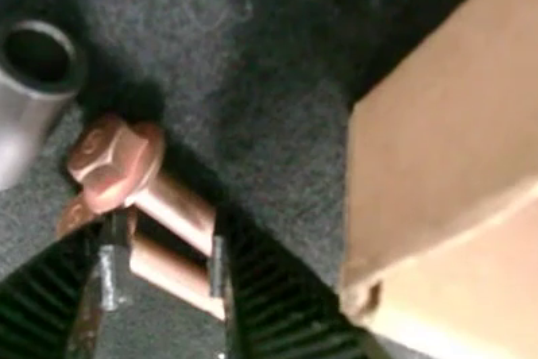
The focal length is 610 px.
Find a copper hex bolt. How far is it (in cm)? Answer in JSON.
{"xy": [154, 262], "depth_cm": 15.6}
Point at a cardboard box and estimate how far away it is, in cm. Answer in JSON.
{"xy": [456, 141], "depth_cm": 8.0}
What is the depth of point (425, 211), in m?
0.079
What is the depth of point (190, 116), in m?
0.123
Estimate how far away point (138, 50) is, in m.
0.113
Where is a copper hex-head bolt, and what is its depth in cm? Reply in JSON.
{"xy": [115, 161], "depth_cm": 12.2}
